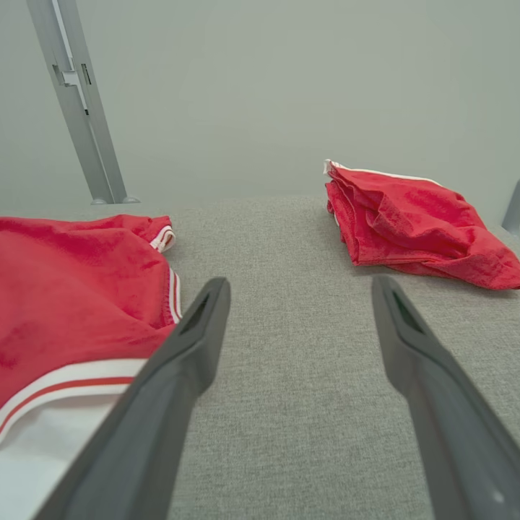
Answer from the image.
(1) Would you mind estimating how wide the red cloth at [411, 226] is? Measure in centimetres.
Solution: 14.7 cm
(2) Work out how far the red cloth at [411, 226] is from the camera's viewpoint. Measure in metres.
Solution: 0.295 m
